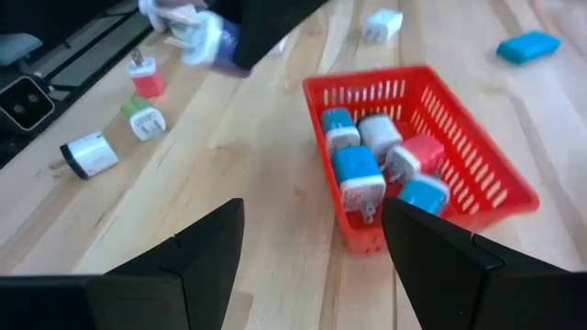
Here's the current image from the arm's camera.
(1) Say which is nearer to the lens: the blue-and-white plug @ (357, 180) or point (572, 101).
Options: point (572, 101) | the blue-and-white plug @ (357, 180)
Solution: the blue-and-white plug @ (357, 180)
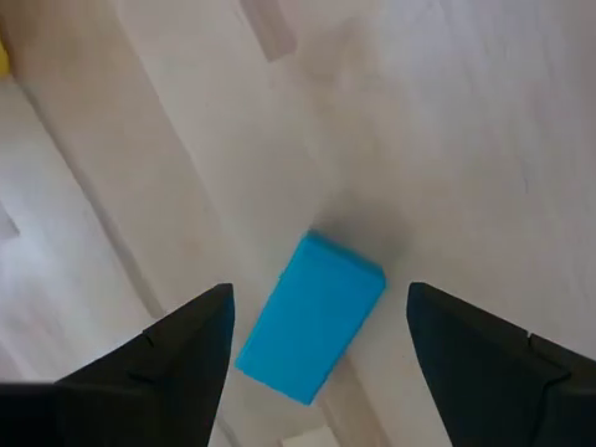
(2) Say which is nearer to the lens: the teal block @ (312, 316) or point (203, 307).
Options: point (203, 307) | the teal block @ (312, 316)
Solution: point (203, 307)
